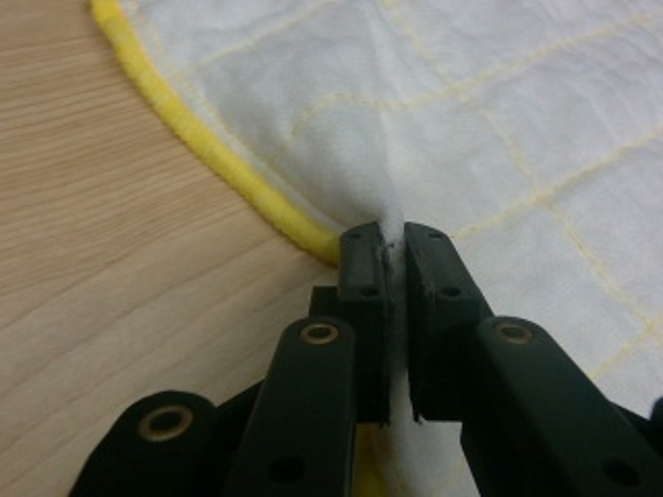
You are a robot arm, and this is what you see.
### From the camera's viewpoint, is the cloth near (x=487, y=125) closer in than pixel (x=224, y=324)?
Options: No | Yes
No

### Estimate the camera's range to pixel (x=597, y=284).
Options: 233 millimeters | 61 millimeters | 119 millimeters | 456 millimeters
119 millimeters

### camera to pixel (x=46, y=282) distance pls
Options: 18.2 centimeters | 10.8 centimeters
10.8 centimeters

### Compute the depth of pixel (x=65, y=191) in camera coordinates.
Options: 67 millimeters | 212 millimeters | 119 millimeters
119 millimeters

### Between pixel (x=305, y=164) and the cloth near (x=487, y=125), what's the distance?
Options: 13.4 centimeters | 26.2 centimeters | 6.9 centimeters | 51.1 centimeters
6.9 centimeters

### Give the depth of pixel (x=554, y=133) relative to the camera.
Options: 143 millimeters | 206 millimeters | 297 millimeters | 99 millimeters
143 millimeters

